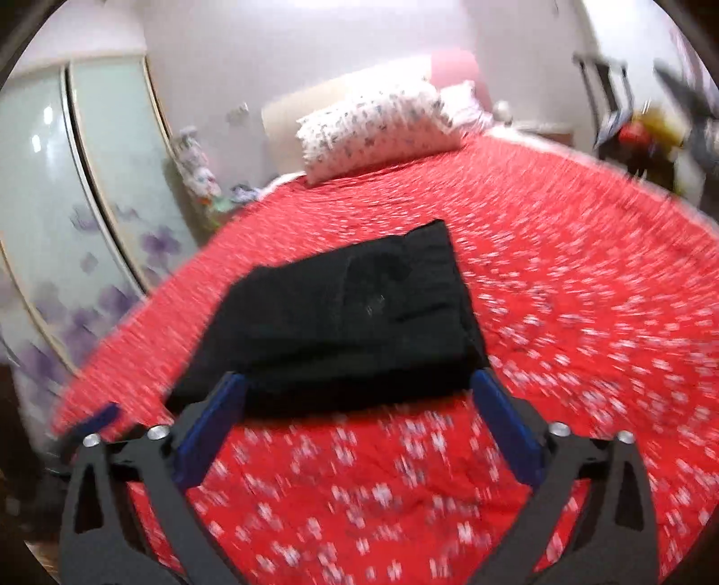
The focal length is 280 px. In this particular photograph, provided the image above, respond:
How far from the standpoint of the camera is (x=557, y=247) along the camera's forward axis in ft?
0.969

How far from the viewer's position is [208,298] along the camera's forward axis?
51.7 cm

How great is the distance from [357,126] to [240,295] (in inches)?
37.35

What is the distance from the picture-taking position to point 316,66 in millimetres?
1391

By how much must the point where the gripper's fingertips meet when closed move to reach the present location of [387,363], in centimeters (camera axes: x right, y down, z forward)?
(1.8, 1.0, 5.3)

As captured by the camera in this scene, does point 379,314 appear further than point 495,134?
No

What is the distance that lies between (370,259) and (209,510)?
0.284m

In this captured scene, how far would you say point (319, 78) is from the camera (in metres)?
1.441

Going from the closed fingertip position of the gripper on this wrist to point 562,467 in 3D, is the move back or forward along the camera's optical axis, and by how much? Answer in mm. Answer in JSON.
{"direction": "back", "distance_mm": 84}

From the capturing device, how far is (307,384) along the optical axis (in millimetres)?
192

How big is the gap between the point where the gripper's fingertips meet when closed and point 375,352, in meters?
0.064

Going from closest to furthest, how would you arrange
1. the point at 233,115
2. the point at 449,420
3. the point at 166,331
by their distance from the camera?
the point at 449,420, the point at 166,331, the point at 233,115

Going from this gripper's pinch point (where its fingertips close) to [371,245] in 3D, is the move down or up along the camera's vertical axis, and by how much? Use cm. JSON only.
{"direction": "up", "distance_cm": 9.2}

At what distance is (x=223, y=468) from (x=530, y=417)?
0.214 meters

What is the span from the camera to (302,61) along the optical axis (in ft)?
4.506

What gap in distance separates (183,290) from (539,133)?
187.4 cm

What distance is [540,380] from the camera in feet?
0.516

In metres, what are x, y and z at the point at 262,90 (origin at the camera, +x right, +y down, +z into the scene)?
(-0.693, -1.453, 1.505)

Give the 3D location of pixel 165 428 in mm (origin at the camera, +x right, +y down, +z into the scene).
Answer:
(-60, 42, 63)

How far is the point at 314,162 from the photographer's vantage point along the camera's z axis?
3.591ft

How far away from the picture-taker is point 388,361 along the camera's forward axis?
0.183m

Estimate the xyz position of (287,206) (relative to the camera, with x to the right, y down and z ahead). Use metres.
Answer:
(-0.271, -0.333, 0.994)

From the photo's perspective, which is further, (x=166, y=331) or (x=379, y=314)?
(x=166, y=331)

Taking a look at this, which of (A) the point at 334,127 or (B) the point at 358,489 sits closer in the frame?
(B) the point at 358,489

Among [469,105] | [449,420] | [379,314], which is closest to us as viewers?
[449,420]

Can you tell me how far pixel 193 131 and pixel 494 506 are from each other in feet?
8.137

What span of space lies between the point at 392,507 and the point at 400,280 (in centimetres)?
18.9
